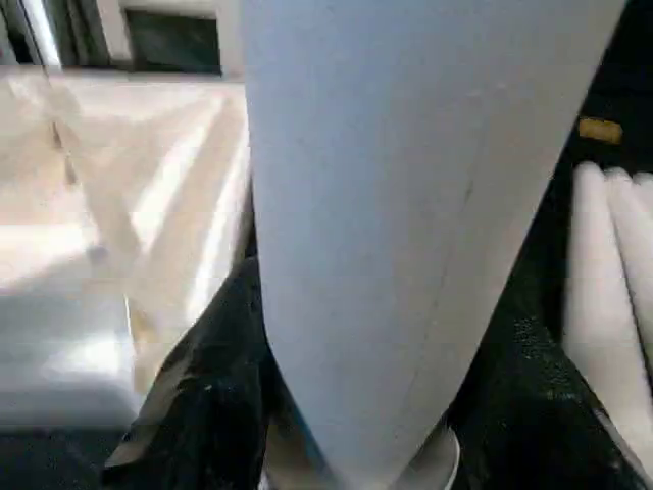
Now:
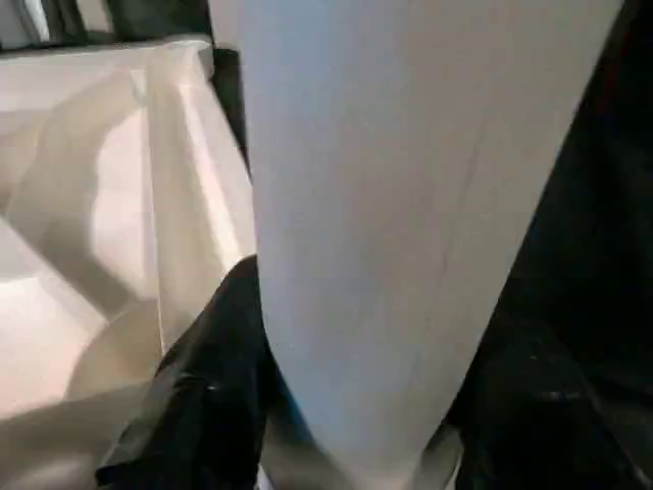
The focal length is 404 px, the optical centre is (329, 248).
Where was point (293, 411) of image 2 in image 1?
on the gripper
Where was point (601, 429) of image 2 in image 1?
on the gripper
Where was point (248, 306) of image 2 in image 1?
on the gripper
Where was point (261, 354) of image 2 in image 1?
on the gripper
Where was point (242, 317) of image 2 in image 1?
on the gripper
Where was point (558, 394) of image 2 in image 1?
on the gripper
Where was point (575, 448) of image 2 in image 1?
on the gripper
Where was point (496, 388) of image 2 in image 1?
on the gripper
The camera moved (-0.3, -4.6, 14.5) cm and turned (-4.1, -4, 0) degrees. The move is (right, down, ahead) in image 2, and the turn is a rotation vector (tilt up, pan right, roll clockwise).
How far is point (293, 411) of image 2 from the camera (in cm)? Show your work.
Same point in image 1: it moves with the camera, so can't triangulate
Depth: about 7.6 cm
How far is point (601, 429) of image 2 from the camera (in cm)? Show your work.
Same point in image 1: it moves with the camera, so can't triangulate
Depth: about 5.7 cm
